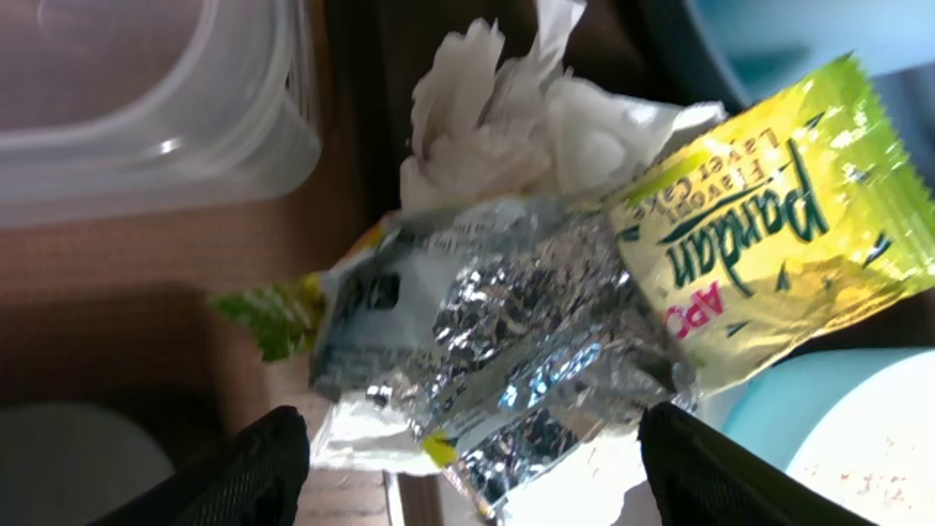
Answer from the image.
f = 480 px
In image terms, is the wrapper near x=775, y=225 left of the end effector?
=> No.
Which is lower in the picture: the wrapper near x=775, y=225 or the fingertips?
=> In the picture, the fingertips appear lower than the wrapper near x=775, y=225.
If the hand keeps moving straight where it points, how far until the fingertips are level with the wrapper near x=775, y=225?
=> Close to 31 millimeters.
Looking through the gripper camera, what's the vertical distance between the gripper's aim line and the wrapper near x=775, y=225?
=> Go 32 millimeters up.
